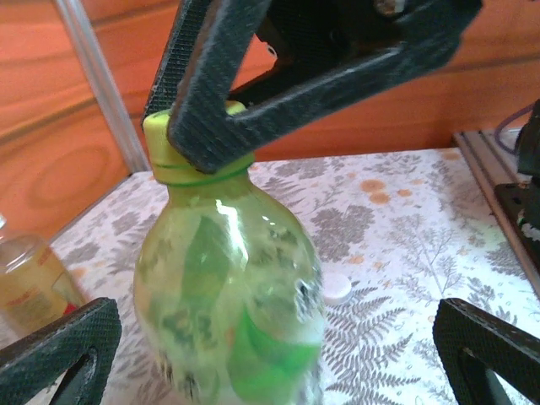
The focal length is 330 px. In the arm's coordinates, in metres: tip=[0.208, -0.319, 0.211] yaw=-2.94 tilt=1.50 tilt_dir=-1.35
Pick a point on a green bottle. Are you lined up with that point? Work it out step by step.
Green bottle: at (228, 287)
Spot straight below the gripper: (276, 315)
Offset right in the image ≈ -0.011 m
Offset up in the image ≈ 0.001 m
Image right, in the arm's axes = (cos(yaw), sin(yaw)) = (cos(-2.94), sin(-2.94)) = (-0.980, -0.200)
Image up, in the arm's axes = (-sin(yaw), cos(yaw)) = (0.200, -0.980)
Move = offset right × image right + offset up × image up = -0.011 × (-0.980, -0.200) + 0.001 × (0.200, -0.980) = (0.011, 0.001) m
New position = tip + move = (0.208, -0.319) + (0.011, 0.001) = (0.219, -0.318) m
Distance to move = √(0.011² + 0.001²) = 0.011 m
Lined up (within 0.02 m)? 0.011 < 0.02, so yes
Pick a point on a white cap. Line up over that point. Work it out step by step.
White cap: at (337, 290)
Spot straight below the gripper: (276, 315)
Offset right in the image ≈ 0.027 m
Offset up in the image ≈ 0.191 m
Image right, in the arm's axes = (cos(yaw), sin(yaw)) = (cos(-2.94), sin(-2.94)) = (-0.980, -0.200)
Image up, in the arm's axes = (-sin(yaw), cos(yaw)) = (0.200, -0.980)
Move = offset right × image right + offset up × image up = 0.027 × (-0.980, -0.200) + 0.191 × (0.200, -0.980) = (0.012, -0.193) m
New position = tip + move = (0.208, -0.319) + (0.012, -0.193) = (0.220, -0.512) m
Distance to move = √(0.012² + (-0.193)²) = 0.193 m
Already lined up (within 0.02 m)? 0.193 ≥ 0.02, so no
